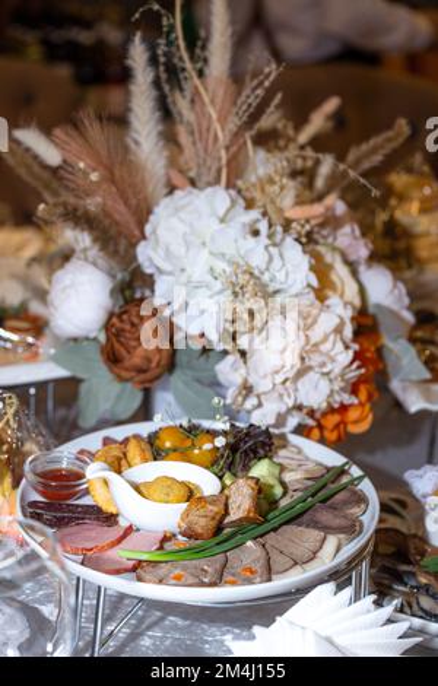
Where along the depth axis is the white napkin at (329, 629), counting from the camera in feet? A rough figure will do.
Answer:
5 feet
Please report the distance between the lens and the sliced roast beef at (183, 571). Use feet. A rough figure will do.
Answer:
5 feet
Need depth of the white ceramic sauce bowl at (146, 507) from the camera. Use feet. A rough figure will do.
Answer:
5 feet
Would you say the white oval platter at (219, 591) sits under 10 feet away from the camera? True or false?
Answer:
true
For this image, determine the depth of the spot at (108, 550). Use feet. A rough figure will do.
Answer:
5 feet
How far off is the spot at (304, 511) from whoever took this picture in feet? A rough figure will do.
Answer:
5 feet
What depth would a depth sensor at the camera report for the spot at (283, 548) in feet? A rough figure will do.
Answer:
5 feet
